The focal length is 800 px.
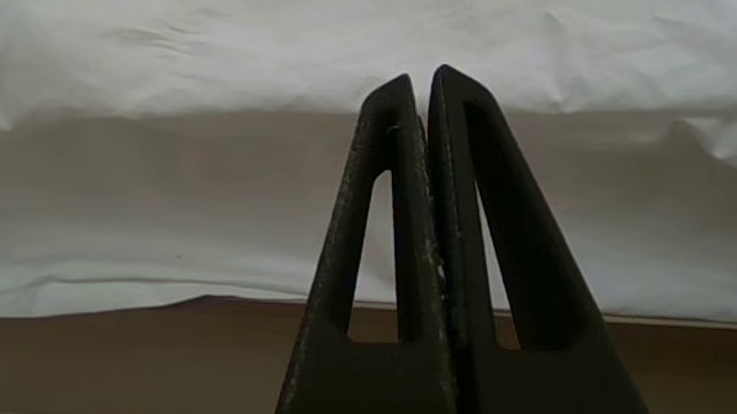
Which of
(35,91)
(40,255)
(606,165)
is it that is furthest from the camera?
(40,255)

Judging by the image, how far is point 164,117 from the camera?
0.382 m

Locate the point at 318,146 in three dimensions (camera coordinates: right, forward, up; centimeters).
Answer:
(-3.0, 48.4, 3.7)

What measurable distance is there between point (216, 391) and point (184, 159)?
35.6 cm

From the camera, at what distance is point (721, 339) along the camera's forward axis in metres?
0.699

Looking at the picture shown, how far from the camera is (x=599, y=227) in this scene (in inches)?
20.75

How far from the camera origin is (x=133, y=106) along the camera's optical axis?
0.378 m

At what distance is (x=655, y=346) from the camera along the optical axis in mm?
708

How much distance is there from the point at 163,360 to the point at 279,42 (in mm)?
459

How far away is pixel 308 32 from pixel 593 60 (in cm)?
13.8

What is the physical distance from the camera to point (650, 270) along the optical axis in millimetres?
546

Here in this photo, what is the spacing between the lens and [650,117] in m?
0.397

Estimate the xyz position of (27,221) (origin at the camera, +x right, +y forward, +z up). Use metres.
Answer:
(-0.228, 0.537, -0.009)

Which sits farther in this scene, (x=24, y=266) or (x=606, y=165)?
(x=24, y=266)

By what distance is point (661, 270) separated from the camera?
1.792 feet

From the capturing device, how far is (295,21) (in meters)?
0.385

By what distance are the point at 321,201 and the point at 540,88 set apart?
180 mm

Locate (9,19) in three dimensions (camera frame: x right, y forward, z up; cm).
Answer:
(-17.0, 37.2, 8.9)

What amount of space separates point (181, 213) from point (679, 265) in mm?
333

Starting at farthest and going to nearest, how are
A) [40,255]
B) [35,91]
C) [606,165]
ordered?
1. [40,255]
2. [606,165]
3. [35,91]

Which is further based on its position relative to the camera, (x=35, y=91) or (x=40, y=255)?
(x=40, y=255)

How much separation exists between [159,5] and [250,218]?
18.9 centimetres
